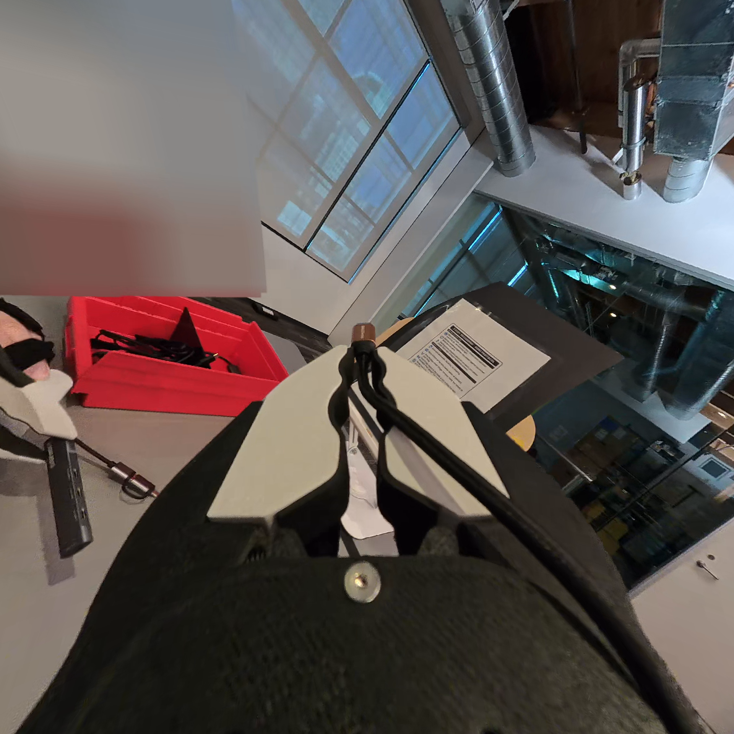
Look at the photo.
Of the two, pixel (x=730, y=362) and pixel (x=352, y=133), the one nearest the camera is pixel (x=352, y=133).
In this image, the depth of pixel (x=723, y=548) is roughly 2.57 metres.
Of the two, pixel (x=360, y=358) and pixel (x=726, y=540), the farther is pixel (x=726, y=540).
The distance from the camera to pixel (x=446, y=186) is 3.47 metres.
